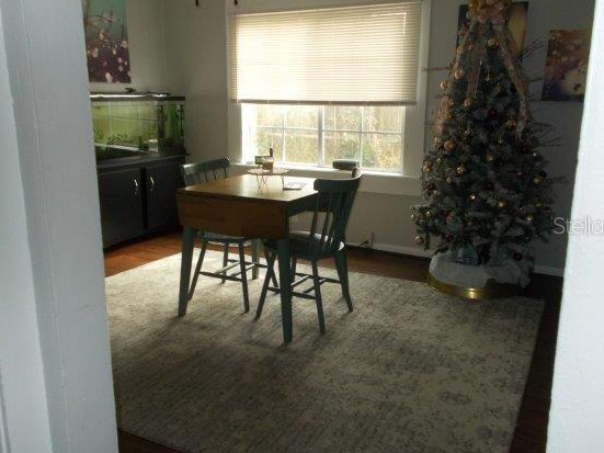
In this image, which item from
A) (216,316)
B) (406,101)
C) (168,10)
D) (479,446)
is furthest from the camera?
(168,10)

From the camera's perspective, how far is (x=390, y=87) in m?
4.27

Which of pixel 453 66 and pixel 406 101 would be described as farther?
pixel 406 101

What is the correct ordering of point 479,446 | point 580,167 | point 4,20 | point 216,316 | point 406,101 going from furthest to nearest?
point 406,101 → point 216,316 → point 479,446 → point 4,20 → point 580,167

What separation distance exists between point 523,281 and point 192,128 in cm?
338

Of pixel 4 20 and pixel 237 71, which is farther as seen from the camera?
pixel 237 71

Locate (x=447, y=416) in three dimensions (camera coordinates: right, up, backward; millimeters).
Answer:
(596, -776, -2203)

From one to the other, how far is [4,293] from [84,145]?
23 cm

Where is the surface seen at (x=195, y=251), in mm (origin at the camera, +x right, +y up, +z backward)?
(-903, -214, -4585)

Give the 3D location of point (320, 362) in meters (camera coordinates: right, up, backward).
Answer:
(0.09, -0.67, -2.65)

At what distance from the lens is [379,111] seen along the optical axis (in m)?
4.43

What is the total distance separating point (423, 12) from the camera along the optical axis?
4032mm

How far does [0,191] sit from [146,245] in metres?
4.18

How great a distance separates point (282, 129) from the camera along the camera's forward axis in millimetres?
4913

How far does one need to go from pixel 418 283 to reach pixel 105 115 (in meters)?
2.77

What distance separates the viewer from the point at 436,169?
351 centimetres

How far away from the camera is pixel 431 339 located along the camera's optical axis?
2.91 metres

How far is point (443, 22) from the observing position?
4.00 m

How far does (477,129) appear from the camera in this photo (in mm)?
3330

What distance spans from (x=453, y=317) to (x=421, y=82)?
1.90m

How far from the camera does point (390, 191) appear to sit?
14.6ft

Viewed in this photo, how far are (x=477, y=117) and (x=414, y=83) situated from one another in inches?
38.4

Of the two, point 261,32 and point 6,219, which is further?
point 261,32
